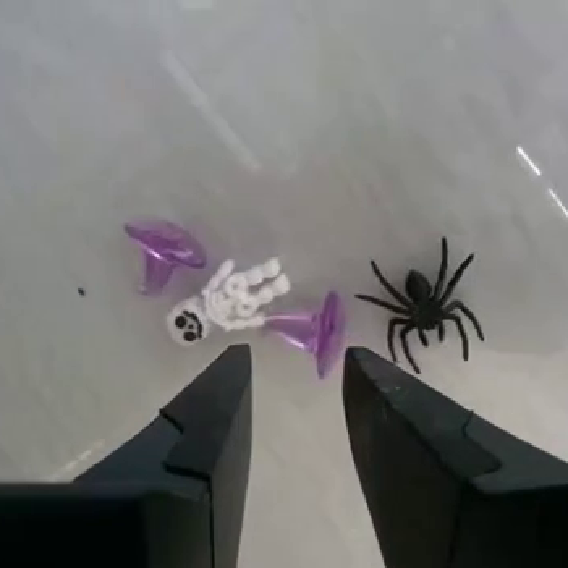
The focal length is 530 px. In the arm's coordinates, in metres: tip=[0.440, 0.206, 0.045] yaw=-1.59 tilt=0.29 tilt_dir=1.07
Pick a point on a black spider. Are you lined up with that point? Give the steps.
Black spider: pixel (428, 308)
Where the gripper would land: (333, 323)
Offset right in the image ≈ 0.025 m
Offset up in the image ≈ 0.005 m
Image right, in the arm's axes = (cos(yaw), sin(yaw)) = (cos(-1.59), sin(-1.59)) = (-0.019, -1.000)
Image up, in the arm's axes = (-sin(yaw), cos(yaw)) = (1.000, -0.019)
Move = offset right × image right + offset up × image up = 0.025 × (-0.019, -1.000) + 0.005 × (1.000, -0.019) = (0.005, -0.025) m
Target = tip + move = (0.440, 0.206) + (0.005, -0.025) = (0.445, 0.181) m
Length of the move = √(0.005² + (-0.025)²) = 0.025 m
Lined up (within 0.02 m)? 0.025 ≥ 0.02, so no
